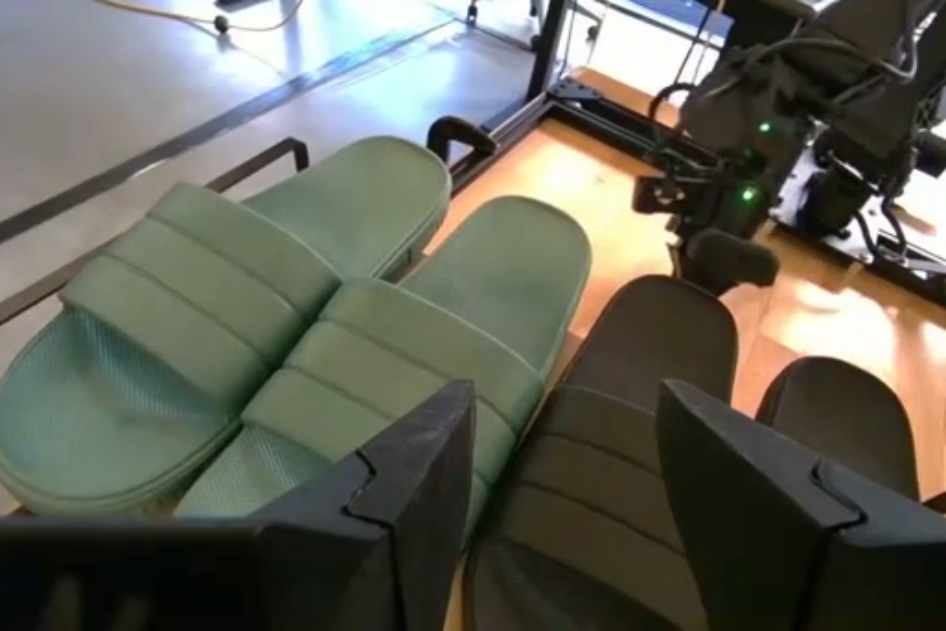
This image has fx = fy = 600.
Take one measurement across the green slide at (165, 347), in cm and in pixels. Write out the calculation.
Physical size ≈ 22.5 cm
Edge pixels: (15, 495), (378, 138)
Size in pixels = √((378 − 15)² + (495 − 138)²) = 509 px
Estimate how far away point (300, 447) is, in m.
0.197
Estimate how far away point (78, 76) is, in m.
1.949
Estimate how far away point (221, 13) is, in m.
2.391
